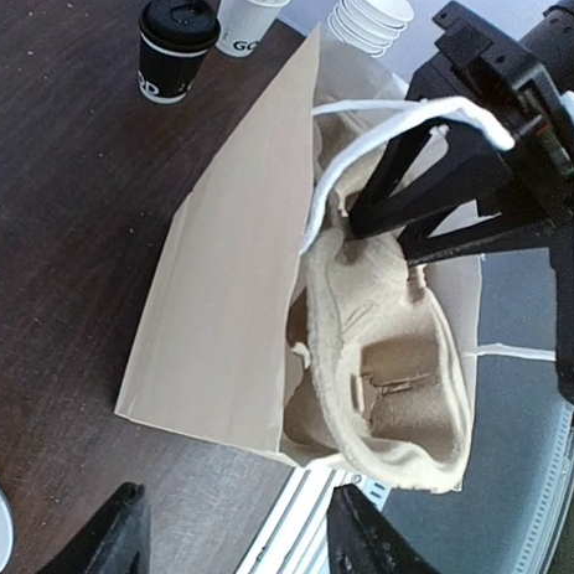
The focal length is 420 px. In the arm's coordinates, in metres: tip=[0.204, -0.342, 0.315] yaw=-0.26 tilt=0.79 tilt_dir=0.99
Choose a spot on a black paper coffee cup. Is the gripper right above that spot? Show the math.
Black paper coffee cup: pixel (179, 25)
Spot straight below the gripper: (144, 439)
Gap right in the image ≈ -0.011 m, after correcting for the viewing angle (in raw pixels, the point is right of the landing spot)
Gap up in the image ≈ 0.387 m
Image right, in the arm's axes = (cos(yaw), sin(yaw)) = (cos(-0.26), sin(-0.26)) = (0.966, -0.257)
Image up, in the arm's axes = (-sin(yaw), cos(yaw)) = (0.257, 0.966)
Move = gap right * image right + gap up * image up = -0.011 * (0.966, -0.257) + 0.387 * (0.257, 0.966) = (0.089, 0.377) m
New position = tip + move = (0.204, -0.342) + (0.089, 0.377) = (0.293, 0.035) m
Length of the move = sqrt(0.089^2 + 0.377^2) = 0.387 m
Lined up (within 0.02 m)? 0.387 >= 0.02, so no
